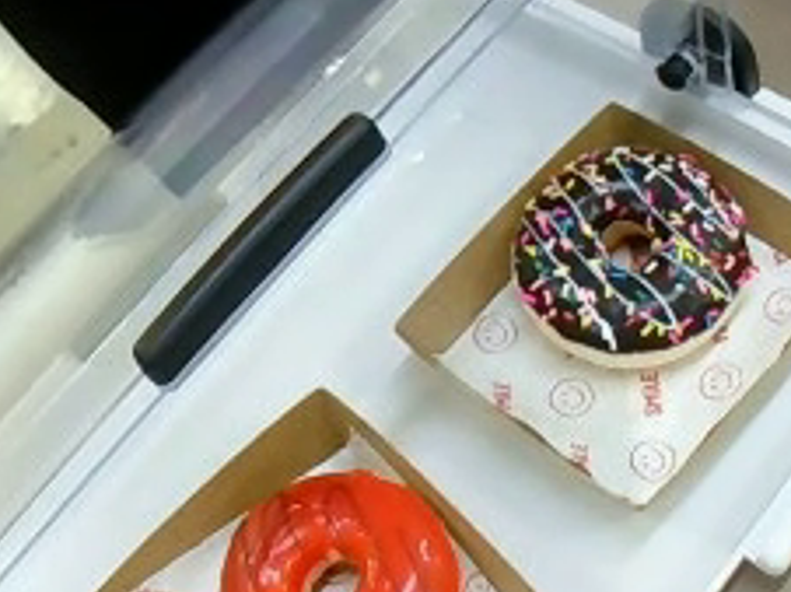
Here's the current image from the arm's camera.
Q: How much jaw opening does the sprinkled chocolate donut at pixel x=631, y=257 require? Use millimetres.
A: about 90 mm
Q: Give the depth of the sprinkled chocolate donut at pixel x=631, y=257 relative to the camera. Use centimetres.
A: about 49.7 cm
